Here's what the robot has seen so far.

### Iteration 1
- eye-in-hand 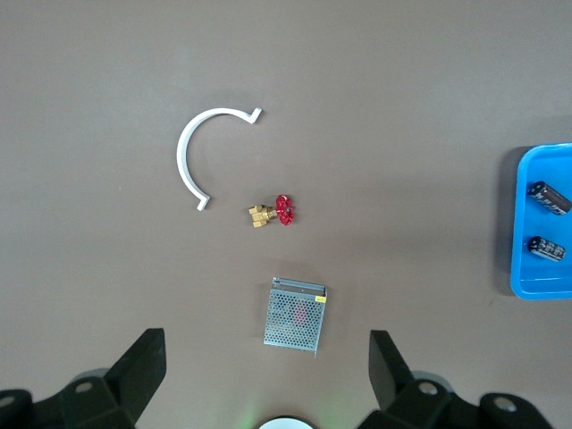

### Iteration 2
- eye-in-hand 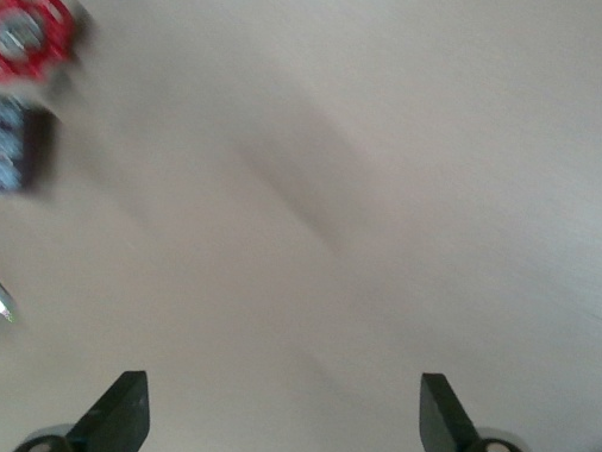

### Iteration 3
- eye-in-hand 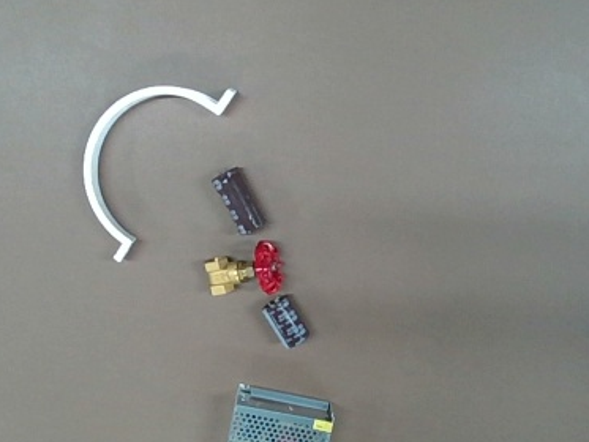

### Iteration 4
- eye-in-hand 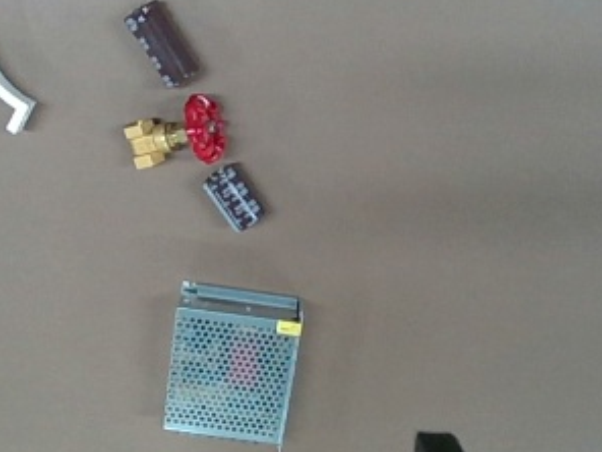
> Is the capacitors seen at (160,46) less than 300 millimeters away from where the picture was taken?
No
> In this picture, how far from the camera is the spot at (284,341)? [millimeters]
627 millimeters
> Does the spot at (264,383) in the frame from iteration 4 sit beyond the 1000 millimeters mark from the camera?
No
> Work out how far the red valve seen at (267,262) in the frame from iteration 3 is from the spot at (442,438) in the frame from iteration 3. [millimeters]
275 millimeters
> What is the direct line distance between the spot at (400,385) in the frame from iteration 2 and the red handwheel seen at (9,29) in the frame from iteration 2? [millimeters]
260 millimeters
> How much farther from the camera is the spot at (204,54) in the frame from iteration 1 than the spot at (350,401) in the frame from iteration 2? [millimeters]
298 millimeters
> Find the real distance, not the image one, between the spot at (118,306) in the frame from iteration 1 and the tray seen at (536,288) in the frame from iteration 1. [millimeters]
771 millimeters
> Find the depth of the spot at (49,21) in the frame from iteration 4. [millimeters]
579 millimeters
